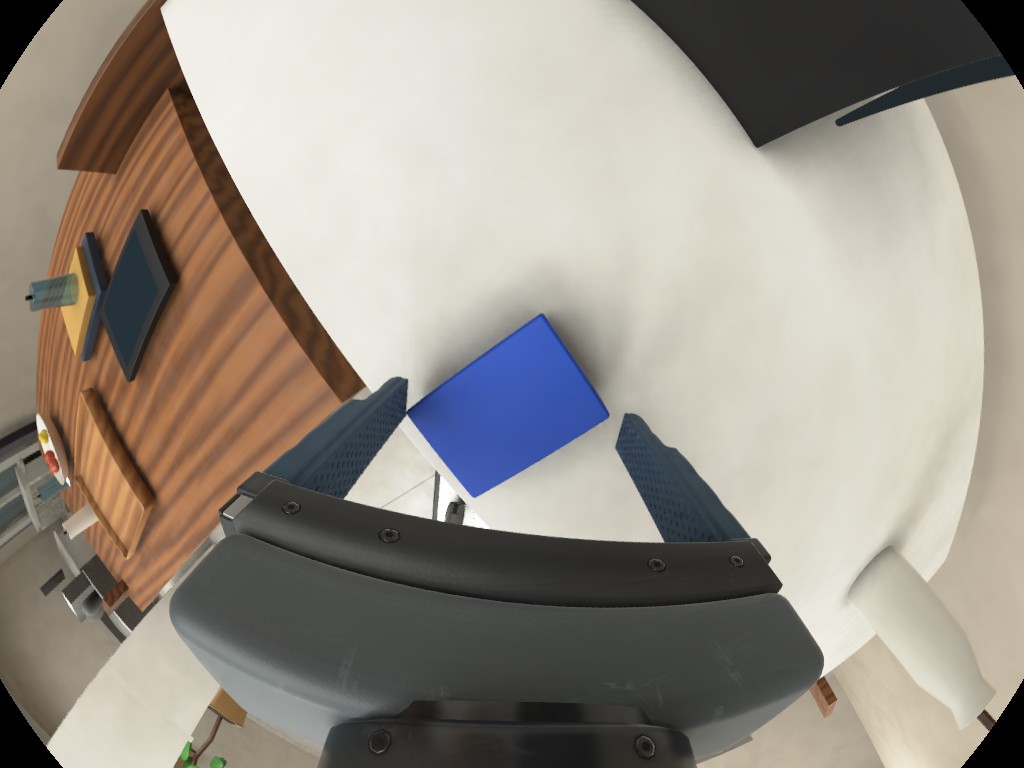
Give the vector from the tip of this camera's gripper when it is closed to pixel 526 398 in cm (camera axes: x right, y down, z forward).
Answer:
(0.6, -1.0, -0.9)

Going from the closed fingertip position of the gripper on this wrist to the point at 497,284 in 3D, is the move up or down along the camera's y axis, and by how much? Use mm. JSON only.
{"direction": "up", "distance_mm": 81}

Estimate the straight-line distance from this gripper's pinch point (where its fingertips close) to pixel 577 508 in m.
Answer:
0.11

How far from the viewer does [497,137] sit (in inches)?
7.51

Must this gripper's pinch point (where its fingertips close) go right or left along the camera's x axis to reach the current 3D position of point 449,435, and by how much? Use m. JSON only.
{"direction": "left", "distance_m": 0.039}

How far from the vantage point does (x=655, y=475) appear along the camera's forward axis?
0.15 meters

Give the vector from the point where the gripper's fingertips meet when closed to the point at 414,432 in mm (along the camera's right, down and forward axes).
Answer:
(-72, 17, 41)

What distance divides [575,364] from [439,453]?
97 millimetres

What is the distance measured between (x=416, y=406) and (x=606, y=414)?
111 mm

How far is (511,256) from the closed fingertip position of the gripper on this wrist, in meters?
0.10

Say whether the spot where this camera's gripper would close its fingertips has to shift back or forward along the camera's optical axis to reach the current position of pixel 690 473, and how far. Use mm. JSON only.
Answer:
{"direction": "back", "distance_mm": 70}

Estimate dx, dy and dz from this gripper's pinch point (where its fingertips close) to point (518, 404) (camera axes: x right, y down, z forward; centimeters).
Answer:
(0.2, -0.7, -0.8)

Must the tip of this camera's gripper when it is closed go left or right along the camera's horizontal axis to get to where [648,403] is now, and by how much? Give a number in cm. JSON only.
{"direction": "right", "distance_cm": 9.4}

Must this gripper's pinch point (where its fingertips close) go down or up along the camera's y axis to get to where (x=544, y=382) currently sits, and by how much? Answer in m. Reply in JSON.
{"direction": "up", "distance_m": 0.019}

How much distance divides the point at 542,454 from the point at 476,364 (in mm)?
65

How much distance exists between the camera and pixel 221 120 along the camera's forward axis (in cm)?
17.7

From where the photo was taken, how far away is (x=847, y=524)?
0.891ft

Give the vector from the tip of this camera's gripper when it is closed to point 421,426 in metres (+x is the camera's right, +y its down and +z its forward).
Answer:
(-0.056, 0.007, 0.001)

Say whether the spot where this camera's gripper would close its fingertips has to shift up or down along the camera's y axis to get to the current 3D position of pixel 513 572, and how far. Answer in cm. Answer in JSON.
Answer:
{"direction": "down", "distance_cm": 1.9}

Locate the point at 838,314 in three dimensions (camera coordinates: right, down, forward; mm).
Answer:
(279, -59, 209)
